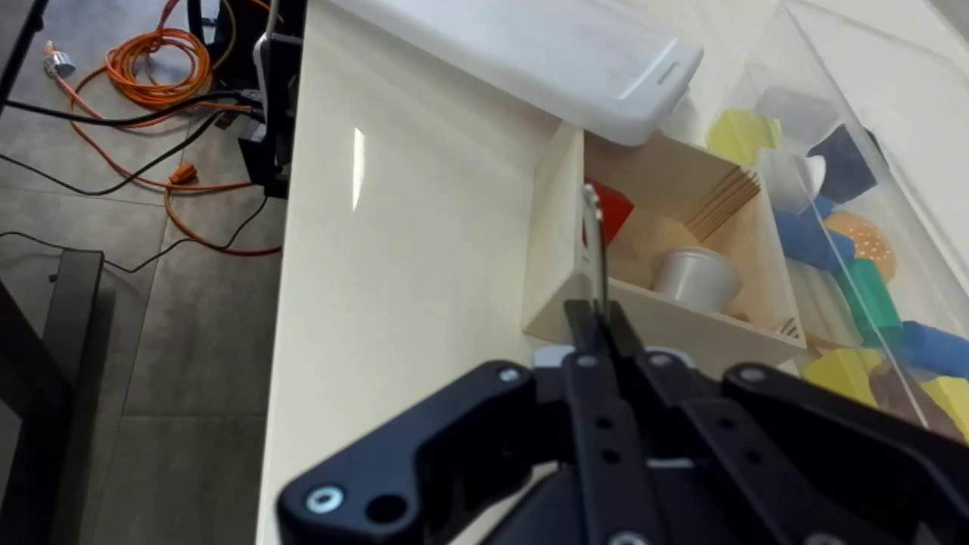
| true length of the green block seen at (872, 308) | 4.9 centimeters |
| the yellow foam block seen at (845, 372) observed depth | 32.9 centimeters |
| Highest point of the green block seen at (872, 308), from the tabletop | 7.6 centimeters |
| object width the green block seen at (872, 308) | 2.4 centimeters |
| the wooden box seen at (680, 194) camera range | 37.3 centimeters |
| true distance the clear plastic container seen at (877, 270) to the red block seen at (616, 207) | 14.8 centimeters |
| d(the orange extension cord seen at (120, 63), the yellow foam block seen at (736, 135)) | 146.9 centimeters |
